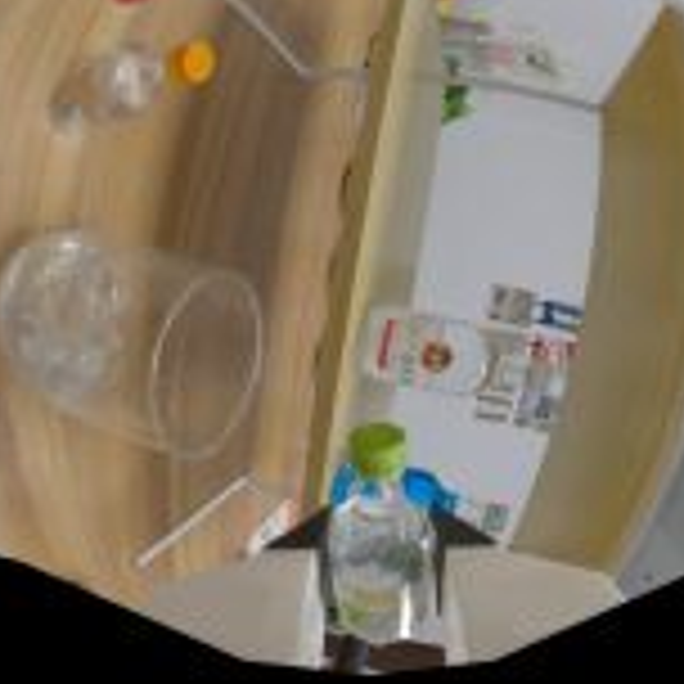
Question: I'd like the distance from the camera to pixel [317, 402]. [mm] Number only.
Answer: 182

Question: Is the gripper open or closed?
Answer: It appears to be closed around an object, with its fingers held apart by it.

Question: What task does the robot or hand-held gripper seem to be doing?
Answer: It seems to be moving a small clear bottle into or out of an open drawer or box.

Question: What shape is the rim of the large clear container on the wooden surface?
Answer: Round

